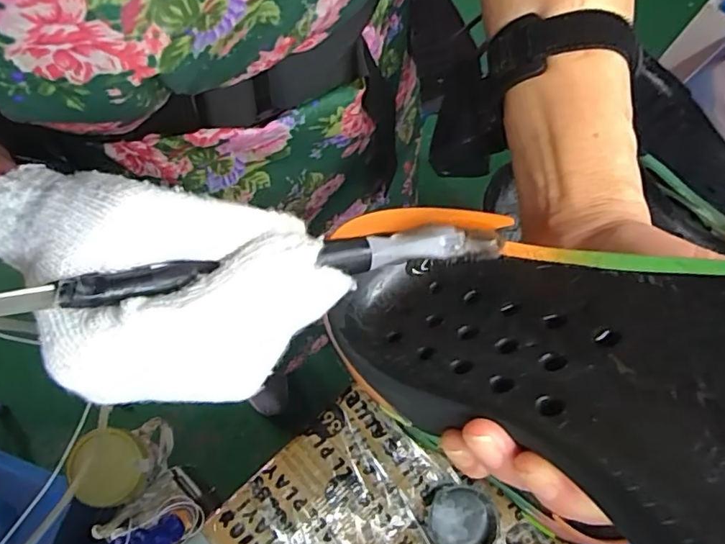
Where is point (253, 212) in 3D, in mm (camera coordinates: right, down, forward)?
(-41, -21, 195)

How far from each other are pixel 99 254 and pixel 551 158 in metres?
0.20

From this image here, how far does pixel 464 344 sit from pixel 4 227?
0.20 metres

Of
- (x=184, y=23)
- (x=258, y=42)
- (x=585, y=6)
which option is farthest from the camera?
(x=585, y=6)

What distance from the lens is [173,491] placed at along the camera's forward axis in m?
0.52

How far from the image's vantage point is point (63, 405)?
122.5 centimetres

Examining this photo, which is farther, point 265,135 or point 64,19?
point 265,135

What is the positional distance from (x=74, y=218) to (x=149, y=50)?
6.4cm

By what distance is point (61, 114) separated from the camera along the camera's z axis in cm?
20.1

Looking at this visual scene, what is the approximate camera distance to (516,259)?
236 mm

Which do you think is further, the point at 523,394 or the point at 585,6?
the point at 585,6

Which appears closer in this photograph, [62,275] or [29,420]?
[62,275]

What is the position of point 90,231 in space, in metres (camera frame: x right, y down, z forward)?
(-0.098, -0.014, 0.184)

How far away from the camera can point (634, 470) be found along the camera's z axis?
0.16 m

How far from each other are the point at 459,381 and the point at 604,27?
18.6cm

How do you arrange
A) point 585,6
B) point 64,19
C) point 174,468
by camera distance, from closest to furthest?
1. point 64,19
2. point 585,6
3. point 174,468

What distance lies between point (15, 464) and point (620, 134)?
3.920 ft

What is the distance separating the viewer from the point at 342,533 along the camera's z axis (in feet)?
1.56

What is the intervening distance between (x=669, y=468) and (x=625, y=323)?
55 millimetres

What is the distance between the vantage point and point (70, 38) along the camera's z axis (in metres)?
0.17

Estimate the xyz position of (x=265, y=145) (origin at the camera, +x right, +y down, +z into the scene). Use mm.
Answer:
(-60, -75, 324)

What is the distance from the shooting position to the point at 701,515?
0.469 ft

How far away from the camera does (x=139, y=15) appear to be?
0.17 metres
